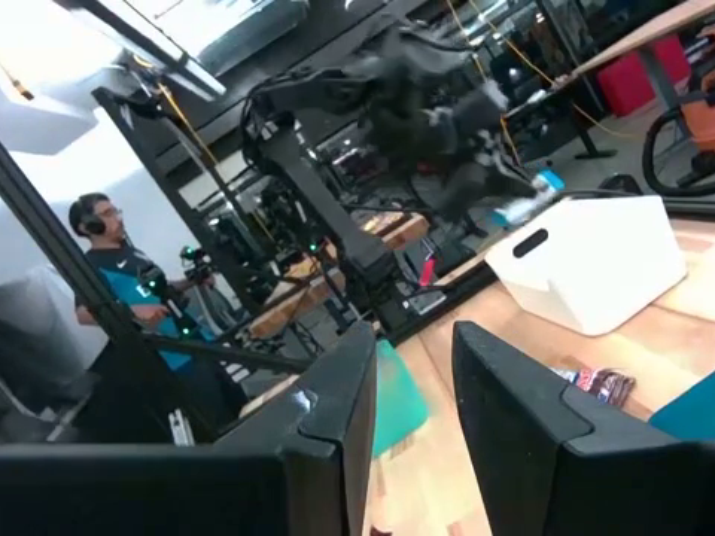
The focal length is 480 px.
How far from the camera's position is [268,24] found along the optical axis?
432.8cm

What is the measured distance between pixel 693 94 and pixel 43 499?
354.2cm

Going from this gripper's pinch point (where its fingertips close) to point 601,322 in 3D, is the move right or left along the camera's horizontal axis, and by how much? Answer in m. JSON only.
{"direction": "right", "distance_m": 0.218}

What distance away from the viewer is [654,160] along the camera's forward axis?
11.170ft

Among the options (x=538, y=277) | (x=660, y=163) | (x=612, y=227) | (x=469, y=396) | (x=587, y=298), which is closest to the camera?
(x=469, y=396)

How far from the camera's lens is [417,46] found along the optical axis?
0.477 meters

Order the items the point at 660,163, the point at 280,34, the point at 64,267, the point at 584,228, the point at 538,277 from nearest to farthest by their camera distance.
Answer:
the point at 538,277 < the point at 584,228 < the point at 64,267 < the point at 660,163 < the point at 280,34

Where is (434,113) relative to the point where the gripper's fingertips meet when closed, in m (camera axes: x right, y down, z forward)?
(0.063, -0.175, 0.384)

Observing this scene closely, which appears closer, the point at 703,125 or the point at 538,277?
the point at 538,277

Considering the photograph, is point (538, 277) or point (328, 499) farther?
point (538, 277)

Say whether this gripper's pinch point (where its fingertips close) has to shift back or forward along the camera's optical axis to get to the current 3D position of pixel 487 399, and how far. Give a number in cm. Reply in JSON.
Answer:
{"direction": "back", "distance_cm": 2.7}

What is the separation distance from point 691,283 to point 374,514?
36.6 cm

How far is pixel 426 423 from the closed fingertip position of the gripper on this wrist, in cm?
43.4

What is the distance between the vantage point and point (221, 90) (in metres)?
4.205

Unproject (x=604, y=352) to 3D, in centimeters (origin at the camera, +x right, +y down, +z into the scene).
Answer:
(22.7, 7.8, 43.6)

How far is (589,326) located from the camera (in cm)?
46.1

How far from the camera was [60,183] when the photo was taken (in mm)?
3018

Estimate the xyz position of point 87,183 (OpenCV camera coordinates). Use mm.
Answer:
(-1646, -513, 3022)

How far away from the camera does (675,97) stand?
10.440ft

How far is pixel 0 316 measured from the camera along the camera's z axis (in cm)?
300.0

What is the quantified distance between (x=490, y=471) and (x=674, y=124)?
13.707 ft

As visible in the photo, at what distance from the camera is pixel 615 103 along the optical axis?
14.855 feet

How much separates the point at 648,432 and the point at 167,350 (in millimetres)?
799

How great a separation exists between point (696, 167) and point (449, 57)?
314.2 centimetres

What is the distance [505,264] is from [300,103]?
33.5 cm

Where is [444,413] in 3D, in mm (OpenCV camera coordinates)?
(92, 153, 508)

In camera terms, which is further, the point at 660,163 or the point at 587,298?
the point at 660,163
